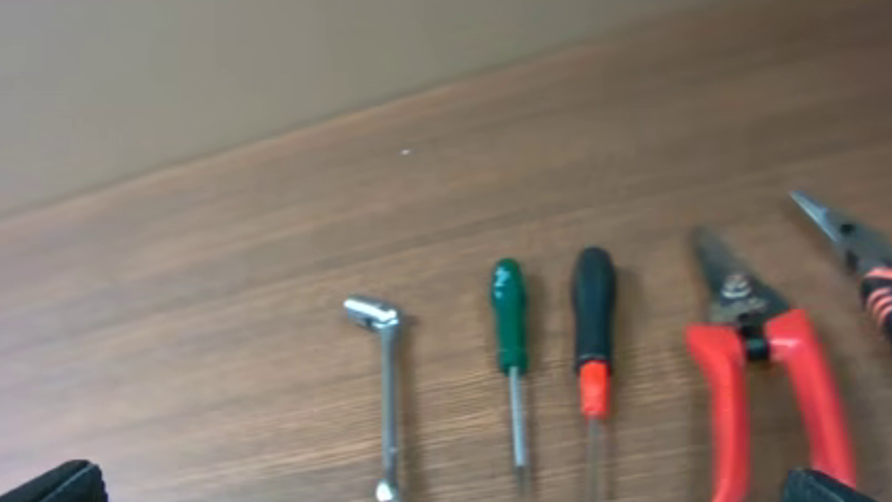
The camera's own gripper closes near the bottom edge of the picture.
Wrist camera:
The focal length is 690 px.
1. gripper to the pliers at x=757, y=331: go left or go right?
Easy: right.
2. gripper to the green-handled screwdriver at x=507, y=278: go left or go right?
Easy: right.
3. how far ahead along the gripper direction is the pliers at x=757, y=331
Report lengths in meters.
0.178 m in the pointing direction.
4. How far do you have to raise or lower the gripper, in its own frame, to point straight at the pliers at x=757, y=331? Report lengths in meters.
Move the gripper 0.082 m down.
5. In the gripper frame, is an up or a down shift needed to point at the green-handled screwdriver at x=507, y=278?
Move the gripper down.
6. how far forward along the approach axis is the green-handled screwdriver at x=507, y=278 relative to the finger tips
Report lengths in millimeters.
Roughly 244 mm.
